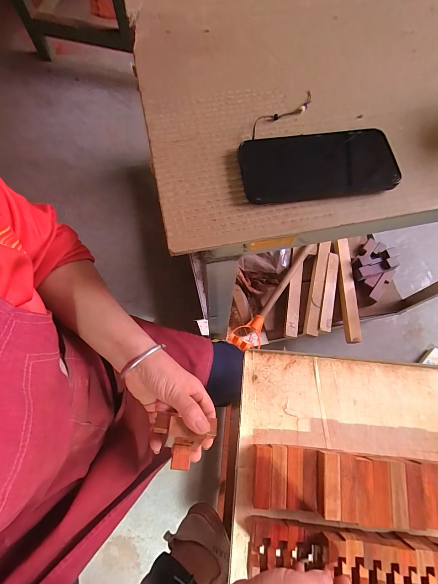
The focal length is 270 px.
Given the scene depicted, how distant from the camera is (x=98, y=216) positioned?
122.9 cm

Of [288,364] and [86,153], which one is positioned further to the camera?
[86,153]

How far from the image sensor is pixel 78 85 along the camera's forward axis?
55.39 inches

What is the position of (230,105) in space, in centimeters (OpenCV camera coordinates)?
(1.4, -22.0, 35.1)

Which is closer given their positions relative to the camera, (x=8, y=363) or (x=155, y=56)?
(x=8, y=363)

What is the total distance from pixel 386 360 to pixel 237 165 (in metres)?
0.39

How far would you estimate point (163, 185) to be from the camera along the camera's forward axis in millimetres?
300

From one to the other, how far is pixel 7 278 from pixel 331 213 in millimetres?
299

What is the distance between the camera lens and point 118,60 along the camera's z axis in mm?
1414

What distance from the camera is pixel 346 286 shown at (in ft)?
3.03

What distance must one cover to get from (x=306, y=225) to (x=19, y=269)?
26.4 cm

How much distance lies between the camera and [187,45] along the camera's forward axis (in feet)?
1.27

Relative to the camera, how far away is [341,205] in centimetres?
30.0

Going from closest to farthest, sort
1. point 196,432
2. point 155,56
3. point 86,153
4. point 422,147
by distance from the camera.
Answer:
1. point 196,432
2. point 422,147
3. point 155,56
4. point 86,153

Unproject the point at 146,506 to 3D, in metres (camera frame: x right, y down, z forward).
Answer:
(-0.234, 0.698, 0.818)

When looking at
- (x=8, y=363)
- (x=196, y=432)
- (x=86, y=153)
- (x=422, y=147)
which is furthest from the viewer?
(x=86, y=153)

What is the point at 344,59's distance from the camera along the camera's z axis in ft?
1.32

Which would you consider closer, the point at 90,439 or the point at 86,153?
the point at 90,439

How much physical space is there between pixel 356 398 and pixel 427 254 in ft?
3.48

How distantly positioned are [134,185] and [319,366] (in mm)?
1151

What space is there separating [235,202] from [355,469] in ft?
1.24

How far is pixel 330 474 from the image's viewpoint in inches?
13.62

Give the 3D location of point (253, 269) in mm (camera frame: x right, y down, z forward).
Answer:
(119, -69, 946)
